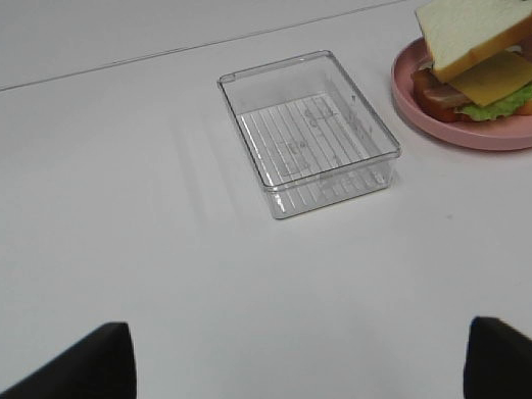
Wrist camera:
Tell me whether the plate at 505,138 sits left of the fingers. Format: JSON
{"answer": false}

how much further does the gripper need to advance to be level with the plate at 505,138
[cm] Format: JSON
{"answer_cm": 38.8}

